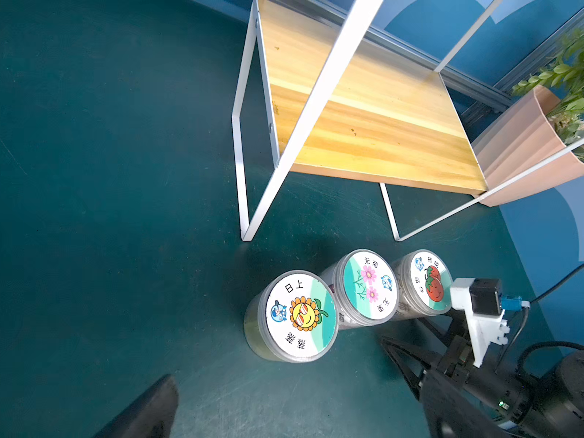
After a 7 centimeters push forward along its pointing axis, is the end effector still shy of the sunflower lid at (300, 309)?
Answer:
yes
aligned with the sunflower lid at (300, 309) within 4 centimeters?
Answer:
no
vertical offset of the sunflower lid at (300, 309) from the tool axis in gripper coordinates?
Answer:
7.9 centimeters down
